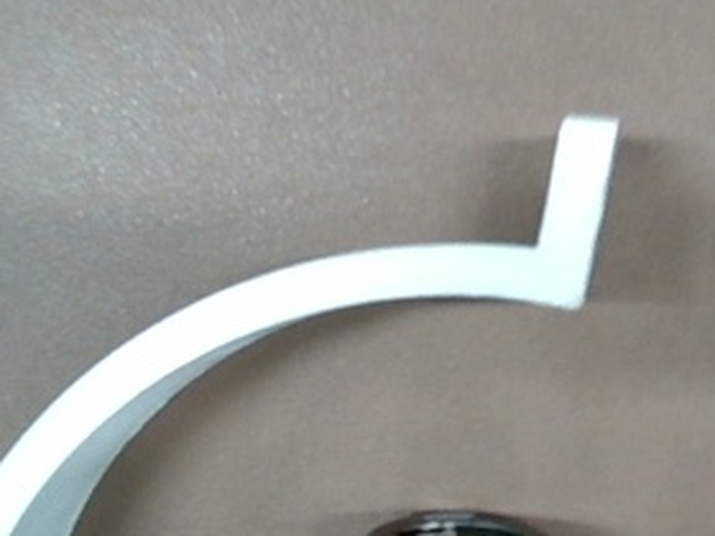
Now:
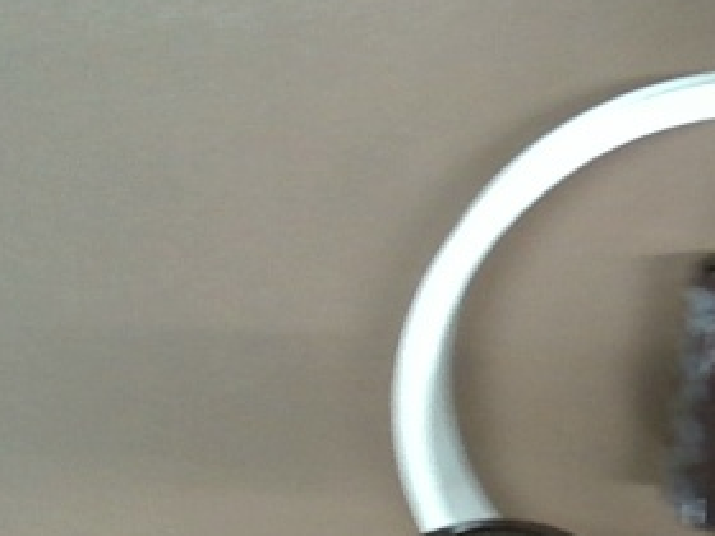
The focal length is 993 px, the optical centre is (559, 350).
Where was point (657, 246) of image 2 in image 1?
[340, 495]
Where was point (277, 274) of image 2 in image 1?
out of view
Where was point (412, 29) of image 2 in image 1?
out of view
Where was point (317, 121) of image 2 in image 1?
out of view
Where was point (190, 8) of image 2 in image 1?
out of view
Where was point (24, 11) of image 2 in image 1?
out of view
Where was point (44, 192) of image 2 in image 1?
out of view
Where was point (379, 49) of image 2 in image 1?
out of view
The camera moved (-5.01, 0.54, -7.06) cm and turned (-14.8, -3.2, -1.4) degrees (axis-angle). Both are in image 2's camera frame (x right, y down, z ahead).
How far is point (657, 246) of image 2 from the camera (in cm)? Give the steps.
In image 1: (340, 495)
Lens distortion: small
With the camera's turn undone = (340, 495) rotated by (14.8, 3.2, 1.4) degrees = (398, 232)
Disparity in x = 398 − 657 = -259 px
Pixels from centre = 398 − 559 = -161 px
Depth = (focal length × move right − pixels from centre × move ahead) / disparity = (993 × (-5.01) − (-161) × (-7.06)) / (-259) = (-4974.93 − 1136.66) / (-259) = -6111.59 / (-259) = 23.6 cm
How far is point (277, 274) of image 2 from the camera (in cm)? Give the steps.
In image 1: out of view, so can't triangulate
Depth ≈ 24.8 cm
